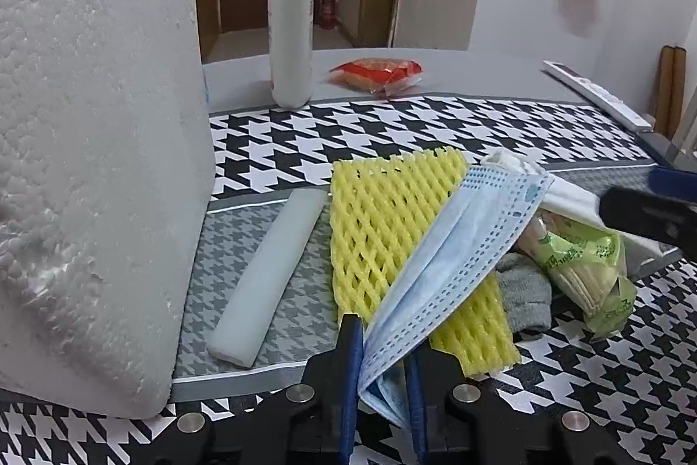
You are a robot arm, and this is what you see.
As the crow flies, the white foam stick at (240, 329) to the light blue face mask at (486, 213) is 4.2 inches.
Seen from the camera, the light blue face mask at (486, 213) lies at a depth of 4.4 inches.
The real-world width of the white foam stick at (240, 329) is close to 0.8 inches.
